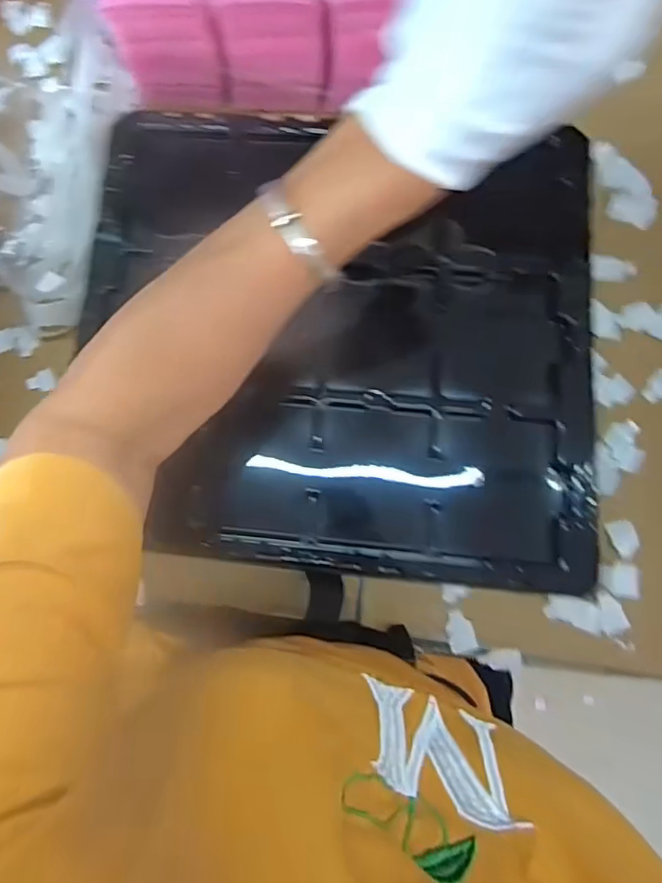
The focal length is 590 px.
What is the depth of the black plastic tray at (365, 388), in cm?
43.6
